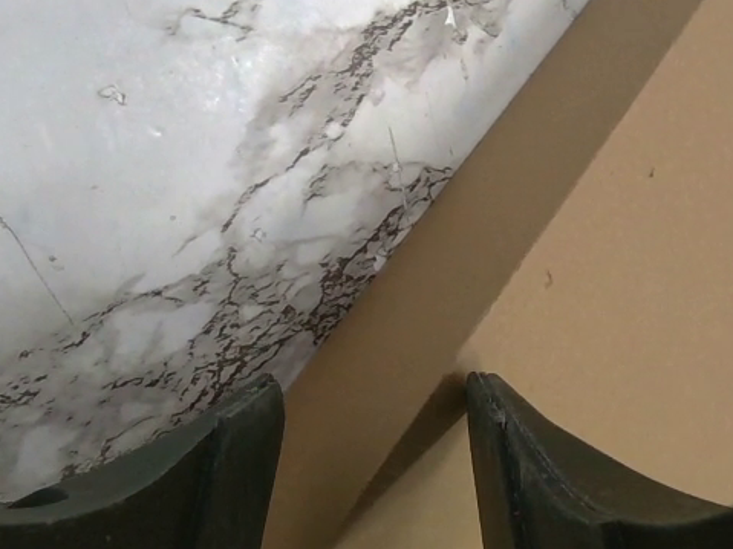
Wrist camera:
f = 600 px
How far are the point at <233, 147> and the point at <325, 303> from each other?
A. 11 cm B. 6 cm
B
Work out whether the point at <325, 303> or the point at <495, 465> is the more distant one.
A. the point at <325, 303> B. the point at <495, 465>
A
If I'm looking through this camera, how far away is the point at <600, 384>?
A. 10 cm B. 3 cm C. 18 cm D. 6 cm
C
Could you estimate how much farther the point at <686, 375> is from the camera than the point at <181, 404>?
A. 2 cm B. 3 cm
B
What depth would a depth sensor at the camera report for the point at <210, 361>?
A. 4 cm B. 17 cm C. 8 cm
B
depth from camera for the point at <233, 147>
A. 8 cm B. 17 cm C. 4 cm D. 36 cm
B
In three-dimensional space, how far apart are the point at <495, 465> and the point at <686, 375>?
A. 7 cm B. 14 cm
B
